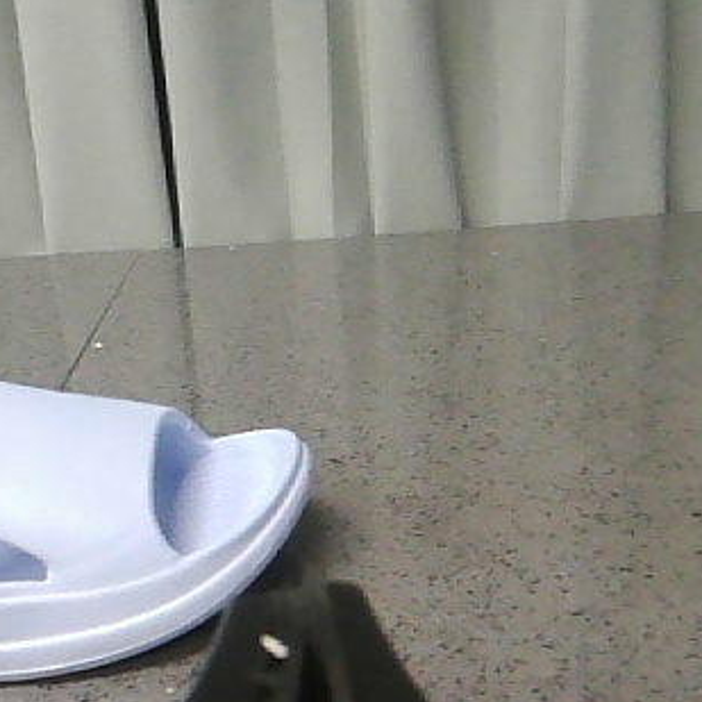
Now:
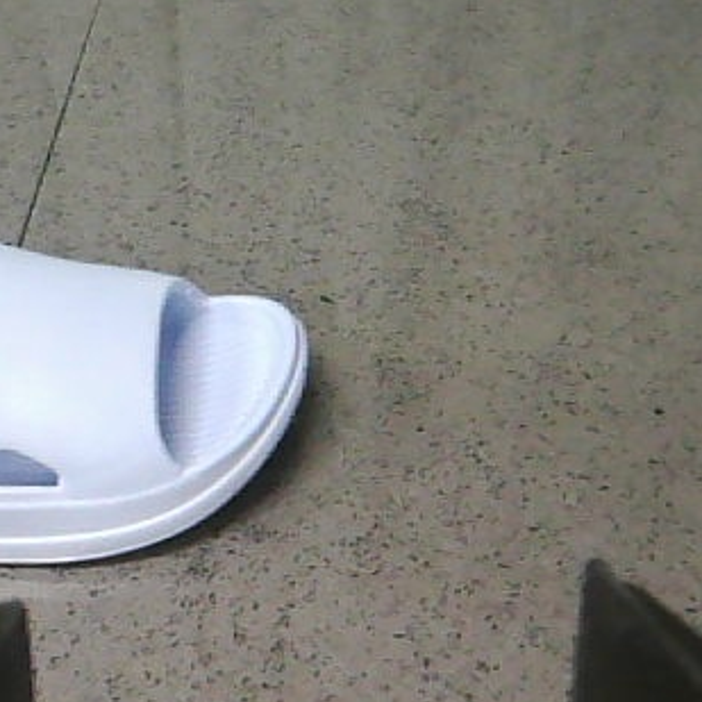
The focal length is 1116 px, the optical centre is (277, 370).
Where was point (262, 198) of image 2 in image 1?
[268, 400]
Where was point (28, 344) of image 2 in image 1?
[19, 445]
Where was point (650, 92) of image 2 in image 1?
[640, 305]
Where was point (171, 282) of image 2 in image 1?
[168, 411]
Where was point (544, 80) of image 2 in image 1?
[535, 307]
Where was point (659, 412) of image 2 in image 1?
[697, 515]
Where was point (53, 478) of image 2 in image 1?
[40, 570]
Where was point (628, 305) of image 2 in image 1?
[647, 442]
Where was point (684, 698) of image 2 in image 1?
on the gripper
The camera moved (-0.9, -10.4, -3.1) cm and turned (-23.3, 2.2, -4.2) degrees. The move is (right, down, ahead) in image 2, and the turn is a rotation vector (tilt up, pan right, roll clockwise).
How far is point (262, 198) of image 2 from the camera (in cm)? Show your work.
Same point in image 1: (268, 400)
Lens distortion: small
Without the rotation = (268, 400) rotated by (23.3, -2.2, 4.2) degrees = (238, -78)
Parallax in y = -78 - 198 = -276 px
Pixels from centre = -78 - 370 = -448 px
Depth = (focal length × move down - pixels from centre × move ahead) / parallax = (1116 × (-10.4) - (-448) × (-3.1)) / (-276) = (-11606.4 - 1388.8) / (-276) = -12995.2 / (-276) = 47.1 cm
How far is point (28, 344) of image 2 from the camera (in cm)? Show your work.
Same point in image 1: (19, 445)
Lens distortion: small
Without the rotation = (19, 445) rotated by (23.3, -2.2, 4.2) degrees = (-32, -49)
Parallax in y = -49 - 344 = -393 px
Pixels from centre = -49 - 370 = -419 px
Depth = (focal length × move down - pixels from centre × move ahead) / parallax = (1116 × (-10.4) - (-419) × (-3.1)) / (-393) = (-11606.4 - 1298.9) / (-393) = -12905.3 / (-393) = 32.8 cm
